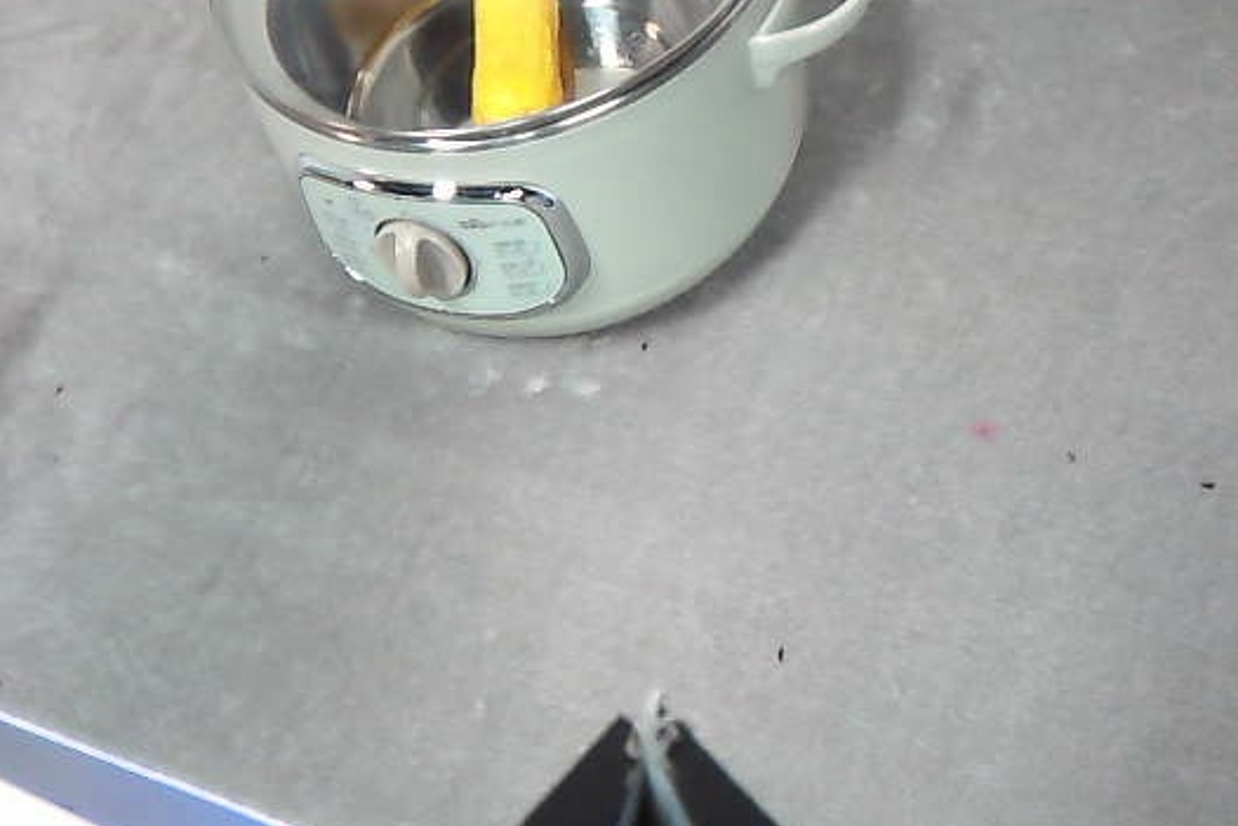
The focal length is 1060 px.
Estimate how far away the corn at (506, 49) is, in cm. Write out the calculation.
True span ≈ 3.9 cm
Edges: (474, 49), (561, 49)
Span in the image = 561 − 474 = 87 px
Distance = focal length × true span ÷ span in the image = 1060 × 3.9 ÷ 87 = 47.5 cm
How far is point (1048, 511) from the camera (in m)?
0.434
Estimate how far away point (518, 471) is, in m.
0.478
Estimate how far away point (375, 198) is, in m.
0.418
